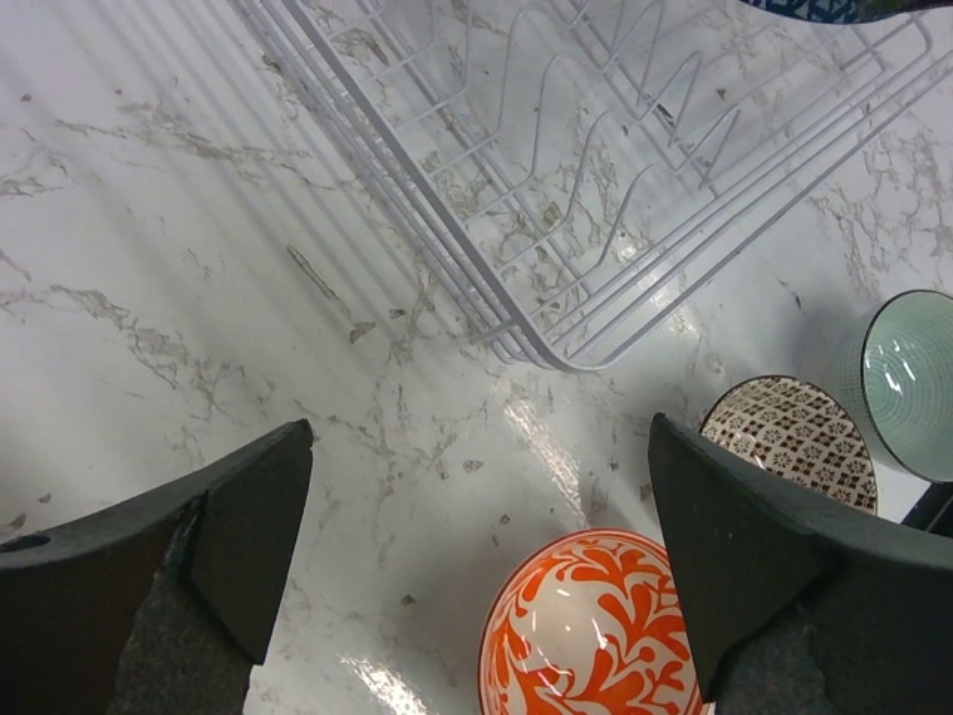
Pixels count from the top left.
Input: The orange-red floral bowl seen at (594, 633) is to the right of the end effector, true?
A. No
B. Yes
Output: B.
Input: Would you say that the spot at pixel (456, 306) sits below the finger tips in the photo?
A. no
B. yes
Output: A.
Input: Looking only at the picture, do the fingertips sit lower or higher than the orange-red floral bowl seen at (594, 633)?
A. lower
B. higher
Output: B.
